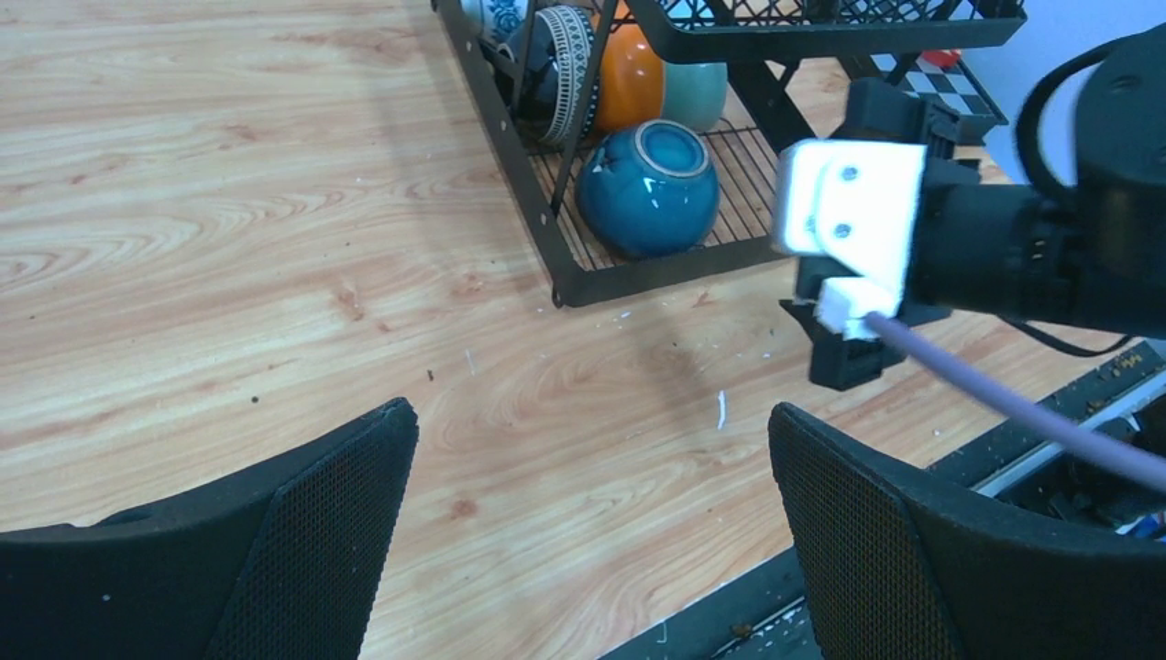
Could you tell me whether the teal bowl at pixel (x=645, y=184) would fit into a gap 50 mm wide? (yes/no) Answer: No
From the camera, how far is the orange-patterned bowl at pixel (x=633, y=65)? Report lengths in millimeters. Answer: Roughly 478 mm from the viewpoint.
